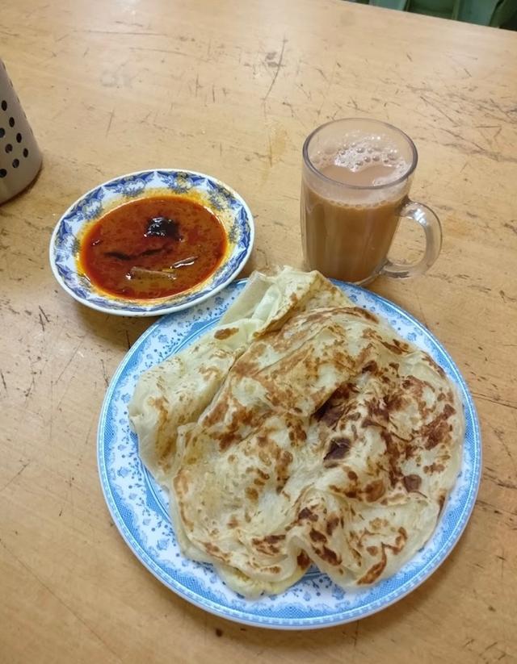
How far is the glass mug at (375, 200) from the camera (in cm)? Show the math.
Opposite edges: (362, 117), (362, 285)
Actual size ≈ 11.8 cm
Size in pixels = 285 - 117 = 168 px
Focal length ≈ 580 px
Distance from the camera = focal length * actual size / size in pixels = 580 * 11.8 / 168 = 40.7 cm
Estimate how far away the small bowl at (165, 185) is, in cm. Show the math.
Opposite edges: (49, 244), (254, 244)
Actual size ≈ 16.2 cm
Size in pixels = 254 - 49 = 205 px
Distance from the camera = focal length * actual size / size in pixels = 580 * 16.2 / 205 = 45.8 cm
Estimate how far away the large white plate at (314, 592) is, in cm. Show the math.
Opposite edges: (97, 453), (480, 453)
Actual size ≈ 20.2 cm
Size in pixels = 480 - 97 = 383 px
Distance from the camera = focal length * actual size / size in pixels = 580 * 20.2 / 383 = 30.6 cm
